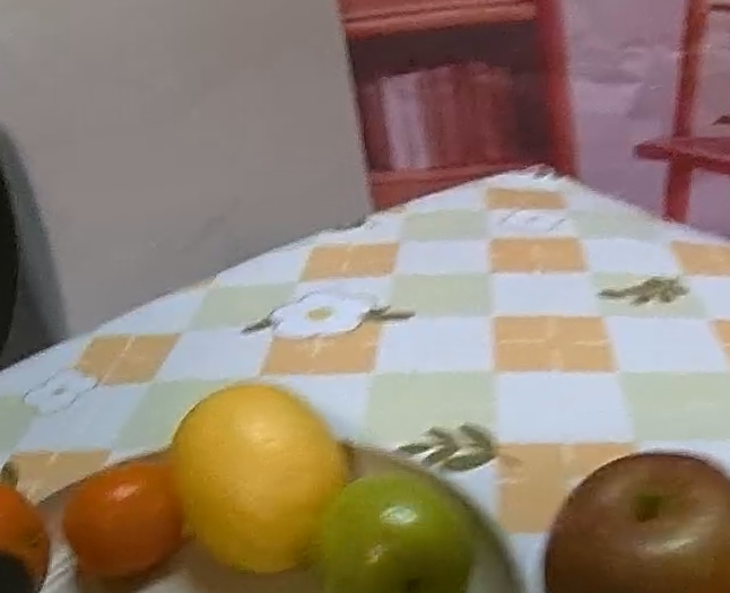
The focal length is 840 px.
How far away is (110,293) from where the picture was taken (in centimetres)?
135.6

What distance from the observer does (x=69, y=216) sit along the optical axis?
1.302 meters

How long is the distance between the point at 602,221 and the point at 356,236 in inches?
6.31

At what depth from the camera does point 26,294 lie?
4.371 feet

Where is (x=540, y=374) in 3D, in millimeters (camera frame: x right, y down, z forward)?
(77, 33, 368)

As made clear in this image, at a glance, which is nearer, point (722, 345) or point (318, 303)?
point (722, 345)

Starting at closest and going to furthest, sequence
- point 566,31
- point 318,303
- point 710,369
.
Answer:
point 710,369 < point 318,303 < point 566,31

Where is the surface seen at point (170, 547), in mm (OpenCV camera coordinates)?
(-66, 82, 268)

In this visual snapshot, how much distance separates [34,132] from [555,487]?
3.818 ft

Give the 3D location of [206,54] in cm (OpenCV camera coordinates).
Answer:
(-21.8, -35.3, 115.9)

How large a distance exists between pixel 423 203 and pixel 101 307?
2.988 ft

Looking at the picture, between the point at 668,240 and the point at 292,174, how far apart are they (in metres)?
0.776

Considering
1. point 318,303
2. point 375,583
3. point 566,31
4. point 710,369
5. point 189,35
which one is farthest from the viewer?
point 189,35

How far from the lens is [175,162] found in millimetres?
1237

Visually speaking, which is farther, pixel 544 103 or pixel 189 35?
pixel 189 35

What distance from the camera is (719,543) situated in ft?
0.605

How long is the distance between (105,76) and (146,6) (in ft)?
0.411

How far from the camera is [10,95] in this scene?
1.221 metres

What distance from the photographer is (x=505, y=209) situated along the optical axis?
57.4 centimetres

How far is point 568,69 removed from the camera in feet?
2.605

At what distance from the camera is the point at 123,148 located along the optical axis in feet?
4.069

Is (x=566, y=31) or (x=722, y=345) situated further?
(x=566, y=31)

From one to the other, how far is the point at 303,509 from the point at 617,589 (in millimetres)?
99
